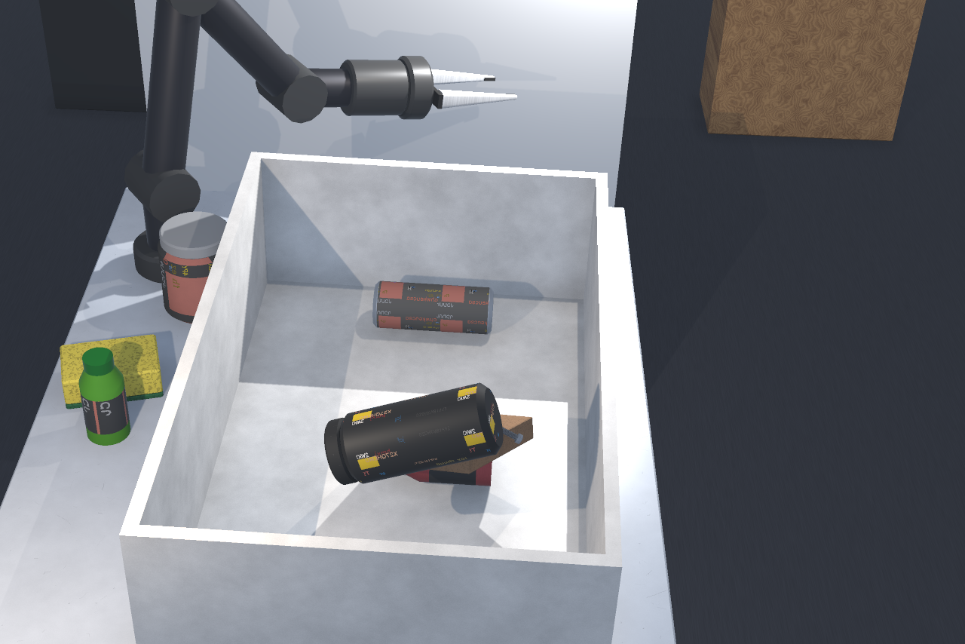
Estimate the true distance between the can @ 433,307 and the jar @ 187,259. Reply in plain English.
Around 0.28 m, point to point.
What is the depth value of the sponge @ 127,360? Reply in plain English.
It's roughly 1.54 m from the lens.
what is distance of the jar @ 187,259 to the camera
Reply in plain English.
Depth: 1.61 m.
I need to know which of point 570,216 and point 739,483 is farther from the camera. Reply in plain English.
Point 739,483, by depth.
